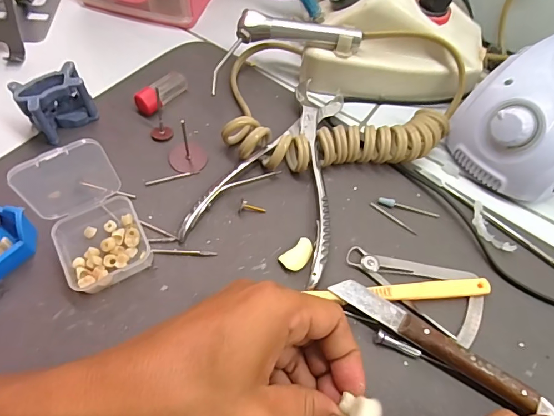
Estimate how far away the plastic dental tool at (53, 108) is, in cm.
33.4
